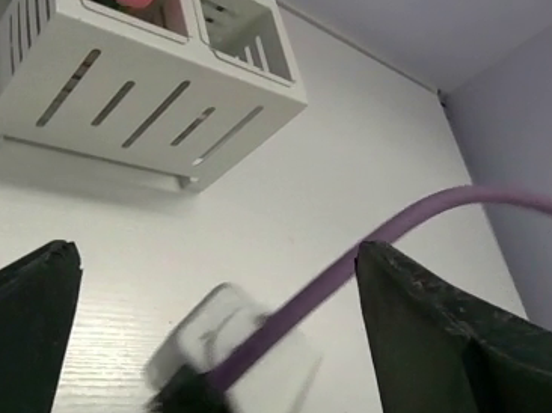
Q1. What's the front-to-back distance from pixel x=549, y=272 to pixel x=489, y=98, relative to the camera? Give it in cm.
A1. 13.0

Q2. Which is more close to camera, pixel x=36, y=23 or pixel x=370, y=24?
A2. pixel x=36, y=23

Q3. please estimate depth for pixel x=474, y=339
Give it in cm.
A3. 8.6

Q4. Say the depth of pixel x=424, y=152. Give it in cm.
A4. 83.5

Q5. Estimate how far from the lens pixel x=391, y=187 is. Give it in cm.
A5. 72.1

